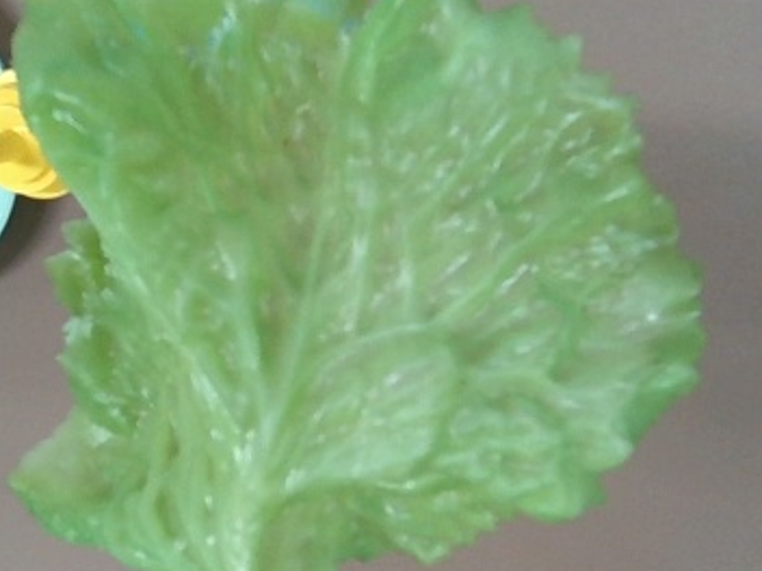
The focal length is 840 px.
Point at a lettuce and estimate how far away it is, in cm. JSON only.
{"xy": [377, 288], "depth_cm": 12.2}
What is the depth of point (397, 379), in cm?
12.1
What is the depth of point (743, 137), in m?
0.392
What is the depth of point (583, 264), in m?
0.124
